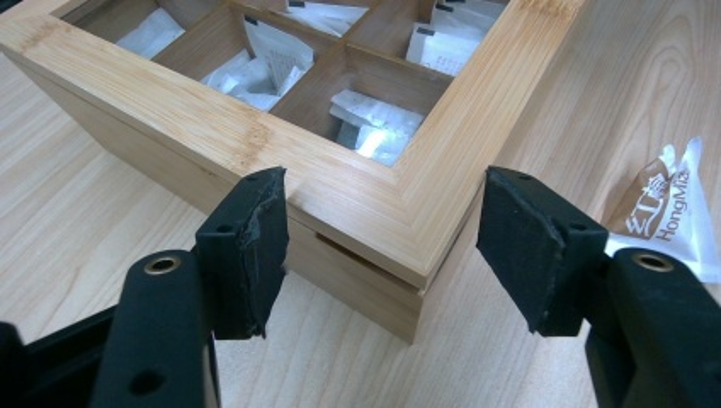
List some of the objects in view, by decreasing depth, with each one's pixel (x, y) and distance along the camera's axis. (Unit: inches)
- white tea bag packet: [155, 33]; 8.3 in
- white tea bag packet: [254, 75]; 7.6 in
- white tea bag packet: [444, 53]; 7.5 in
- white tea bag packet: [461, 22]; 7.4 in
- white tea bag packet: [228, 75]; 7.4 in
- white tea bag packet: [283, 53]; 6.9 in
- white tea bag packet: [295, 73]; 6.6 in
- white tea bag packet: [665, 209]; 6.6 in
- white tea bag packet: [264, 102]; 6.3 in
- white tea bag packet: [381, 131]; 6.2 in
- wooden compartment box: [374, 237]; 3.9 in

